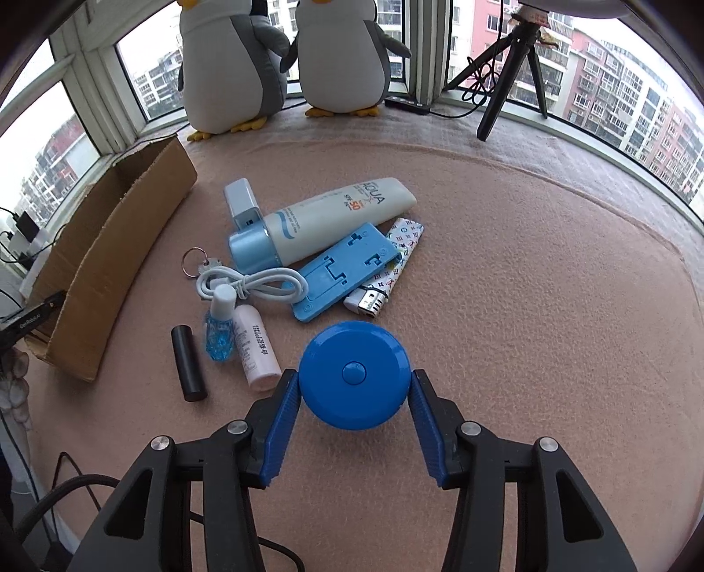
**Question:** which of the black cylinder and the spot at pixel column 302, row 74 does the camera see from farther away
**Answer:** the spot at pixel column 302, row 74

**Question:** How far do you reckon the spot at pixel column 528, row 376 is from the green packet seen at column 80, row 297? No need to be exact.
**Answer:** not visible

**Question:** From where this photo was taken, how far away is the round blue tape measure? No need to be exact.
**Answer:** 4 inches

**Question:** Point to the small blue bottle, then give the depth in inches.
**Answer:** column 219, row 328, 6 inches

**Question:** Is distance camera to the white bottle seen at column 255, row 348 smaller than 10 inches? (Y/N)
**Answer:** Y

